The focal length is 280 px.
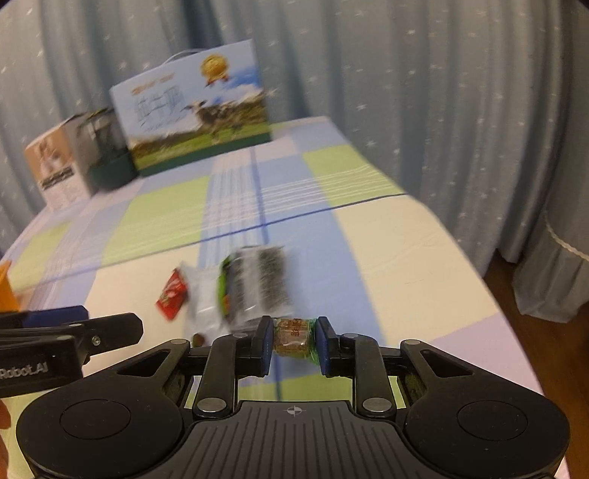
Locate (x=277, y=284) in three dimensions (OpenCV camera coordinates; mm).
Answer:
(-13, 34, 211)

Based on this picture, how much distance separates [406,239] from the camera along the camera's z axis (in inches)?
9.96

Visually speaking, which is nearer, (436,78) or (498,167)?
(436,78)

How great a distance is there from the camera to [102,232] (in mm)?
366

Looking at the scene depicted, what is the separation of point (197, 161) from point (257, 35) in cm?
35.8

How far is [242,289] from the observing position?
20.9cm

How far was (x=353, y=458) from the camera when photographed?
0.04 meters

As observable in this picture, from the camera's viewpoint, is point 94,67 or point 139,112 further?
point 94,67

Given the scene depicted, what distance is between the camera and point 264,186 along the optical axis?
14.61 inches

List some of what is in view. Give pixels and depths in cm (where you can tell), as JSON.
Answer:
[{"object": "orange basket", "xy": [2, 289]}, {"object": "red candy", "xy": [173, 295], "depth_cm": 22.6}, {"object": "dark packet", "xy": [263, 285], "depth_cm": 21.0}]

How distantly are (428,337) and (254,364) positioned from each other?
14.0 cm

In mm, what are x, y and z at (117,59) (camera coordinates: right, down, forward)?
(-488, -511, 556)

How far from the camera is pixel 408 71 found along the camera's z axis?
2.145 feet

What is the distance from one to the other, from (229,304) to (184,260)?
0.349 ft

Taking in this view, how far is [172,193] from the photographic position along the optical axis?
16.15 inches

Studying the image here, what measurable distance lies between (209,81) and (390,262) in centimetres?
42.5

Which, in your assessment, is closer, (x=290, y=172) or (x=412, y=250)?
(x=412, y=250)

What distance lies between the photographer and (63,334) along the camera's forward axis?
88 mm
